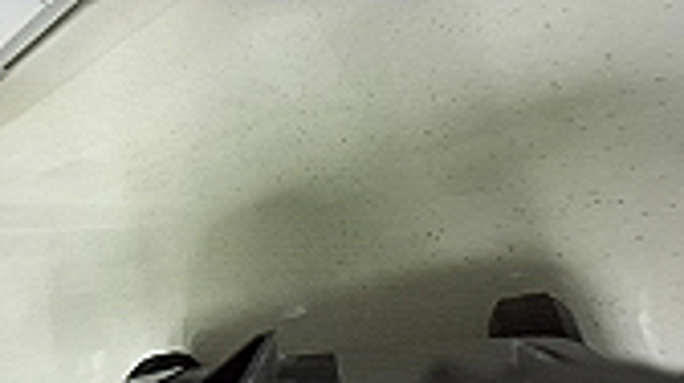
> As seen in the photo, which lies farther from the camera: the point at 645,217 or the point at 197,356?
The farther one is the point at 197,356.
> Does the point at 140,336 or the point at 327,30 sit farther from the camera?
I think the point at 140,336.
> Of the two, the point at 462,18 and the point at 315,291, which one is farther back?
The point at 315,291 is more distant.
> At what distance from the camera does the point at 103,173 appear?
Depth: 838 mm.
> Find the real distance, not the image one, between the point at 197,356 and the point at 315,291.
Close to 294 mm.
